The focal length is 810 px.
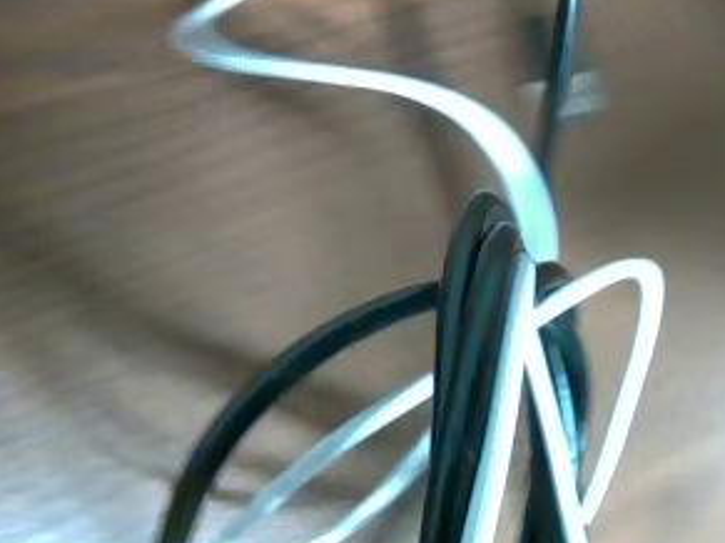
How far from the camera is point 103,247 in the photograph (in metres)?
0.197

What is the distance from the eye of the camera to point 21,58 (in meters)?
0.194

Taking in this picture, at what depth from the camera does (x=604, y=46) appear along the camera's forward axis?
0.275 metres

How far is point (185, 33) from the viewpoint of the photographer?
8.33 inches

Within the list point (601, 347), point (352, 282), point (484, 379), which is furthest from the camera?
point (601, 347)

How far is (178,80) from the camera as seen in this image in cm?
20.9

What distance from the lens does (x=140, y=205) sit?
202 millimetres

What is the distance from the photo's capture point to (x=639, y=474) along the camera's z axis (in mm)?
264

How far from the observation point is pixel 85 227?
0.196 m

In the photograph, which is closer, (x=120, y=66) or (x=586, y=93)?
(x=120, y=66)

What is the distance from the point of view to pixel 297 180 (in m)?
0.221

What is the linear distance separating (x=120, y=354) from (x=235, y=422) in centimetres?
3.2

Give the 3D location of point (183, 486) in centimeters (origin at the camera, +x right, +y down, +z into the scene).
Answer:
(-4.3, 5.3, 19.9)

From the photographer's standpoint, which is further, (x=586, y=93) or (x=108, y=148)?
(x=586, y=93)

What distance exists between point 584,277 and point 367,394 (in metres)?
0.085

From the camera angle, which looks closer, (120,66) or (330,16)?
(120,66)

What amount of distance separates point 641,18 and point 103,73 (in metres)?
0.184

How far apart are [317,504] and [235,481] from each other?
2.4 cm

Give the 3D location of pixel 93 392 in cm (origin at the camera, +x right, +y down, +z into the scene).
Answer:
(-6.2, 2.9, 19.3)

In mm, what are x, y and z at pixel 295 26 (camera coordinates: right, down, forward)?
(-17, -65, 225)

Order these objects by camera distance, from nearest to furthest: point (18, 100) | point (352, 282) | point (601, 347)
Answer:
point (18, 100) < point (352, 282) < point (601, 347)

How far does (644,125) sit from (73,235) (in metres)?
0.190

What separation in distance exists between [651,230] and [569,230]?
0.122ft
